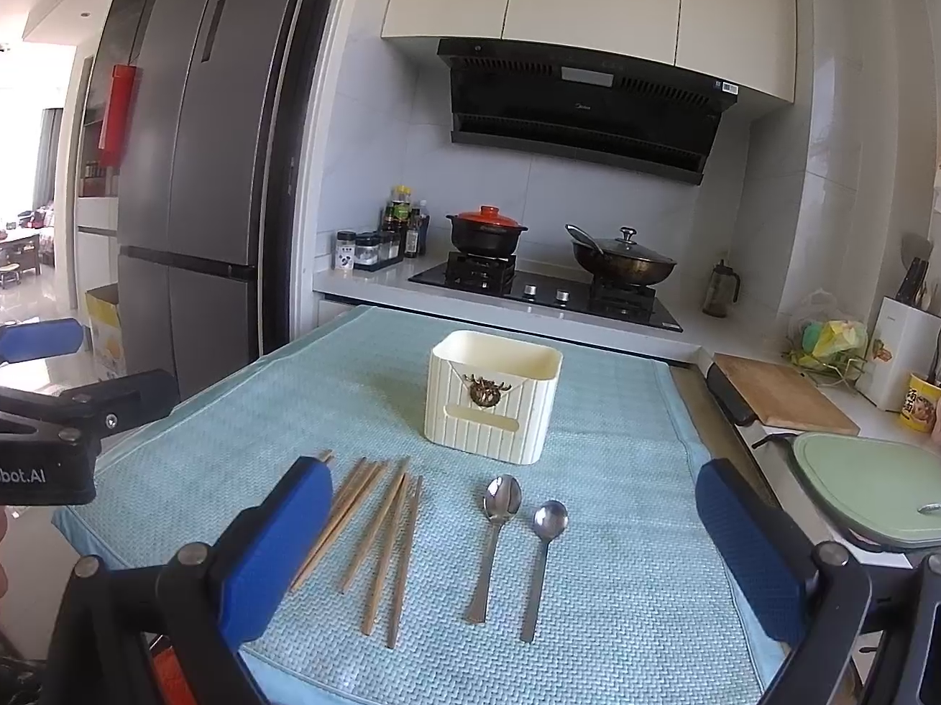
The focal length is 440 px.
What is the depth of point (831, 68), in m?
0.828
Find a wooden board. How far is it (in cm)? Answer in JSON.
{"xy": [784, 400], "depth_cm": 67.9}
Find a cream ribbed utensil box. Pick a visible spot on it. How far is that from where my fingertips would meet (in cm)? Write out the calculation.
Where the fingertips would meet: at (515, 450), depth: about 12.9 cm
Cream ribbed utensil box: at (489, 387), depth: about 53.2 cm
Forward = object depth - fingertip depth = 53.2 - 12.9 = 40.3 cm
Right of the fingertips: about -2.9 cm
Down from the fingertips: about 3.5 cm
Straight-line distance = sqrt(forward^2 + right^2 + down^2) = sqrt(40.3^2 + (-2.9)^2 + 3.5^2) = 40.6 cm
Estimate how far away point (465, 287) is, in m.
1.198
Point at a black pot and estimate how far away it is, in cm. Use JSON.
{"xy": [481, 238], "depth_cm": 127.5}
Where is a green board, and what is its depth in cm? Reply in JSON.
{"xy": [876, 484], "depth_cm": 42.5}
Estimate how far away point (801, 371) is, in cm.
91.3
